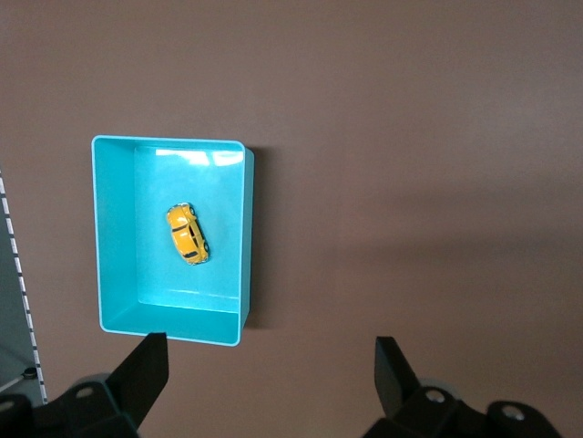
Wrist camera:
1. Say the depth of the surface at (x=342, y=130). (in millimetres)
590
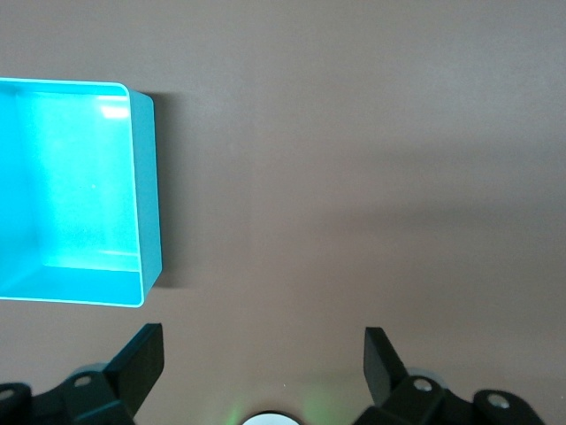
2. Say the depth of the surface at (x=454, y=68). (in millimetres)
511
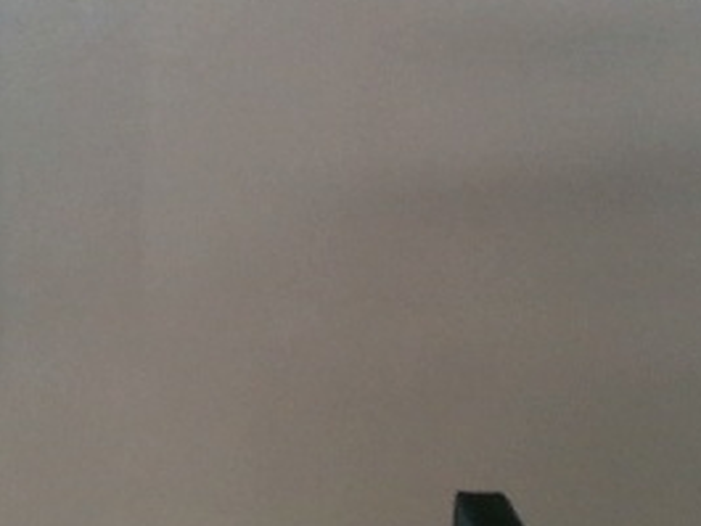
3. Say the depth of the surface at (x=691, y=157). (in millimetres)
643
